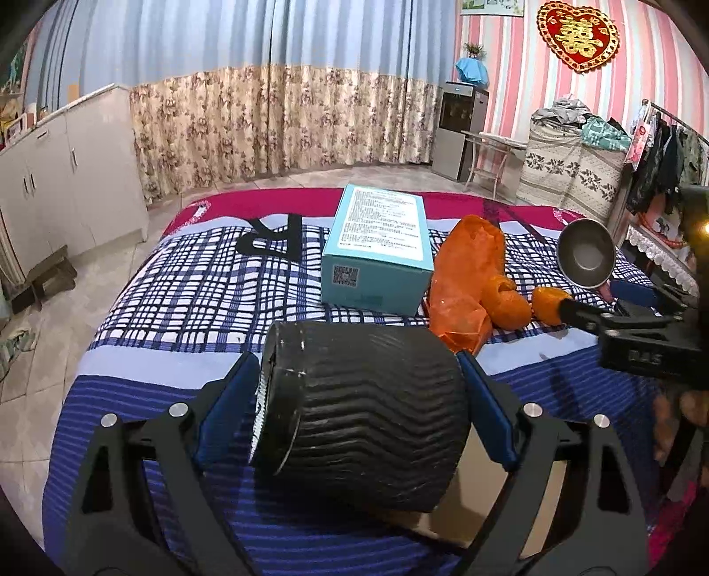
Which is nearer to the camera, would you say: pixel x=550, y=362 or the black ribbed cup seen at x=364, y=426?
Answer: That would be the black ribbed cup seen at x=364, y=426.
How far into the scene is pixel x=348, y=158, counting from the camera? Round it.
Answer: 94 inches.
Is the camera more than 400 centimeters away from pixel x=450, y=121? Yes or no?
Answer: no
